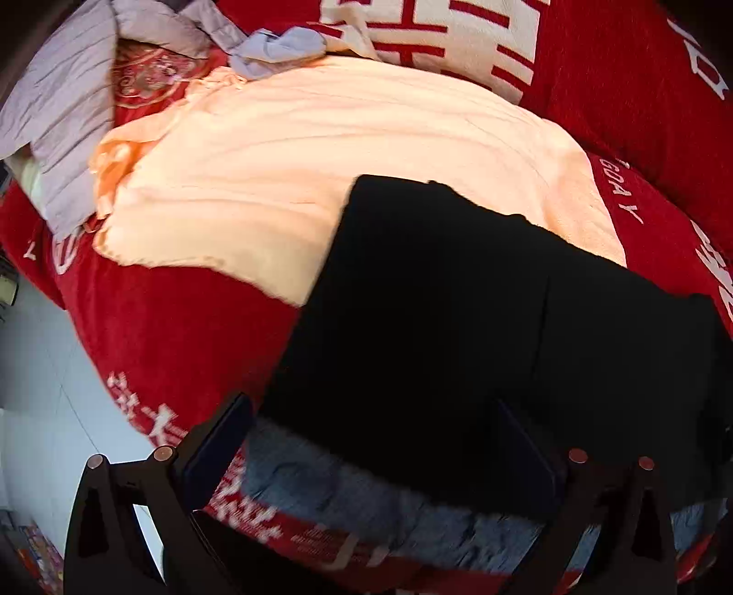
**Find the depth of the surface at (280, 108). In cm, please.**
Around 21.7 centimeters.

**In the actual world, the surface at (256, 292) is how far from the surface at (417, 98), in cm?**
Around 25.5 centimeters.

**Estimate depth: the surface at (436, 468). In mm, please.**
Around 96 millimeters.

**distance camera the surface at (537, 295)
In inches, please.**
Around 4.4 inches.

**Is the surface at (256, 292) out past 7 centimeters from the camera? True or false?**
True.

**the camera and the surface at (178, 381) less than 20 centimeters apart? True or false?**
True.

